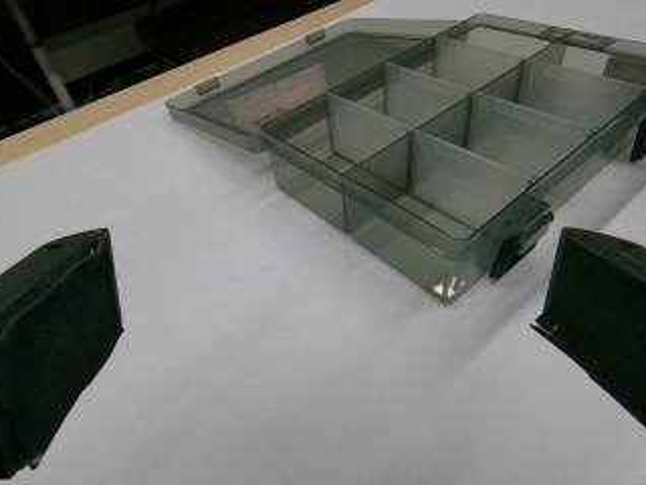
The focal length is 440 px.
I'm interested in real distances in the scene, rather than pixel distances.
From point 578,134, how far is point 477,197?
0.177 feet

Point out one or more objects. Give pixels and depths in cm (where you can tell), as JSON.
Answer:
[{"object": "box", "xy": [479, 152]}, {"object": "latches", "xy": [519, 247], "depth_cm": 18.1}]

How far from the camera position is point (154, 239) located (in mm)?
243

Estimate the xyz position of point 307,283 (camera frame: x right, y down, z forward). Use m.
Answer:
(-0.007, 0.020, 0.210)

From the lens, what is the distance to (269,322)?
0.196 m

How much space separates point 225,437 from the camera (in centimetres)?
16.1

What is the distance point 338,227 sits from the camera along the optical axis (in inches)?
9.14

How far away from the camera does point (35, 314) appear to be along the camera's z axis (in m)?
0.061

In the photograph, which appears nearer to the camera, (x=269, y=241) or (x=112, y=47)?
(x=269, y=241)

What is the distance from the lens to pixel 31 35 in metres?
1.268

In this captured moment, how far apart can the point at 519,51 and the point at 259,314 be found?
0.818 ft

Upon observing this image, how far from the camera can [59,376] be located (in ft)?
0.218

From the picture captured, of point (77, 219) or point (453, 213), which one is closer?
point (453, 213)

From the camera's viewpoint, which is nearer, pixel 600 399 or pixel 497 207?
pixel 600 399

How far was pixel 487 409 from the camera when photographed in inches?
6.32

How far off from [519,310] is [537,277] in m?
0.021

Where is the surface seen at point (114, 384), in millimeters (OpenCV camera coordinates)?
(-89, 60, 181)
